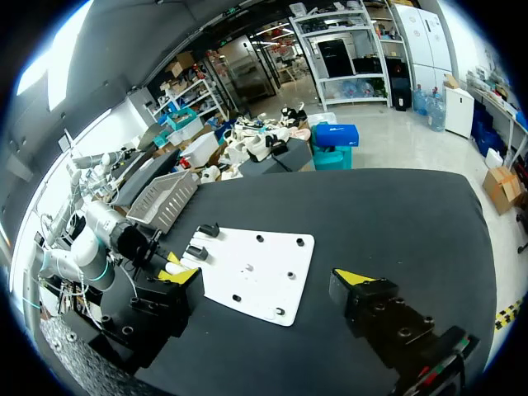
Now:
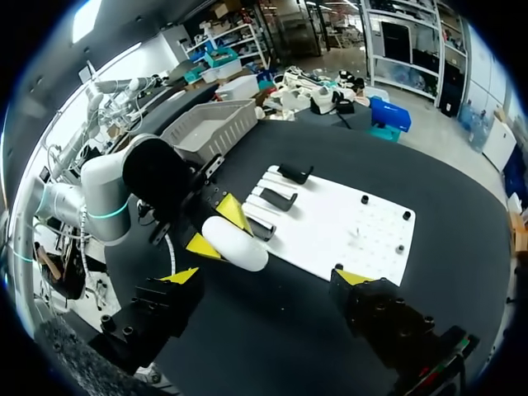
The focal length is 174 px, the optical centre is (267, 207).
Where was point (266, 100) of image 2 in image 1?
[221, 157]
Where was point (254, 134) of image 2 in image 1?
[194, 199]
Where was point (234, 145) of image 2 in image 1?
[180, 211]
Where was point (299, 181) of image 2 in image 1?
[213, 235]
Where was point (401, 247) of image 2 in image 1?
[290, 273]
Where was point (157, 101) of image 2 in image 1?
[133, 169]
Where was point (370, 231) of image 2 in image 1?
[263, 264]
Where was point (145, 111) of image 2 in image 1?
[123, 180]
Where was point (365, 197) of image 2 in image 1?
[259, 236]
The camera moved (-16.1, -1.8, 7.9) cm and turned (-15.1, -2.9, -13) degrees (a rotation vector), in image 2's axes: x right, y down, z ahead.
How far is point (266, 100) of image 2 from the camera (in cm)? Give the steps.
In image 1: (221, 157)
Lens distortion: too large to triangulate
Depth by eye ≈ 108.0 cm
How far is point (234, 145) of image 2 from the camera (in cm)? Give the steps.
In image 1: (180, 211)
Lens distortion: too large to triangulate
Depth by eye ≈ 46.3 cm
